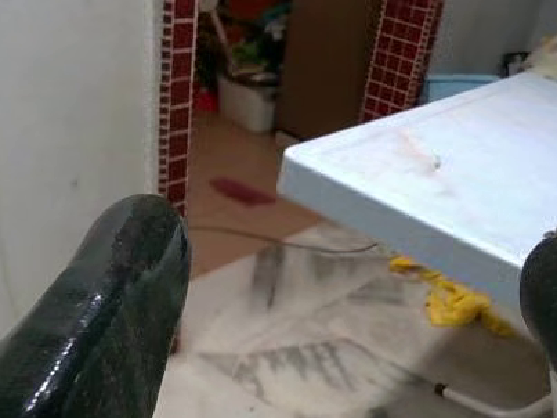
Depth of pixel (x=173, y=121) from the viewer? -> Pixel (x=173, y=121) sits 103.8 centimetres from the camera.
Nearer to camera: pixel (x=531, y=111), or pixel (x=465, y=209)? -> Between pixel (x=531, y=111) and pixel (x=465, y=209), the one closer to the camera is pixel (x=465, y=209).
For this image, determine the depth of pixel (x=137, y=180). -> The camera is separated from pixel (x=137, y=180) by 106.0 centimetres.
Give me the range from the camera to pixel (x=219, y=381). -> The range from the camera to pixel (x=219, y=381) is 124.7 centimetres.
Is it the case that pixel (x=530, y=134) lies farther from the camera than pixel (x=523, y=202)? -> Yes
